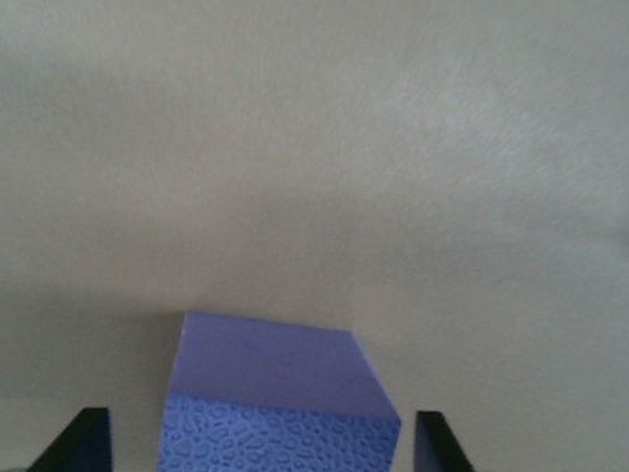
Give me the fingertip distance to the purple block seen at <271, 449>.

3.4 centimetres

